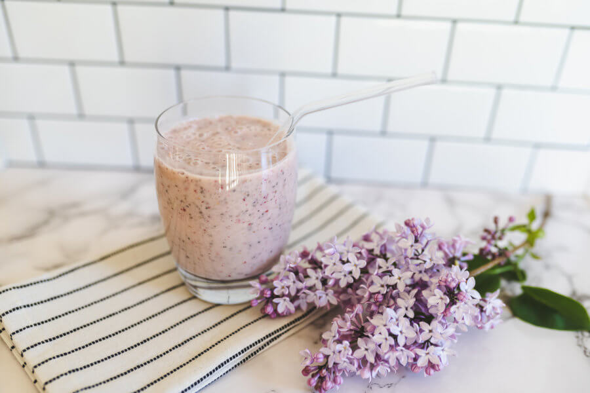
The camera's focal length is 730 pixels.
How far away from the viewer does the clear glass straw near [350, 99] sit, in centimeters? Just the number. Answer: 39.8
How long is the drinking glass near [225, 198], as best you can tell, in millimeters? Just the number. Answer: 111
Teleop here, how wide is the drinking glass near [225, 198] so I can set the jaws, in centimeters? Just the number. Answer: 7.3
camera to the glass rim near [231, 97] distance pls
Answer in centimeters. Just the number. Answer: 43.1
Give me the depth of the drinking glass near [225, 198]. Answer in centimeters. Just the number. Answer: 37.8
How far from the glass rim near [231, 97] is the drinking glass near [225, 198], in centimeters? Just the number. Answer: 8.0
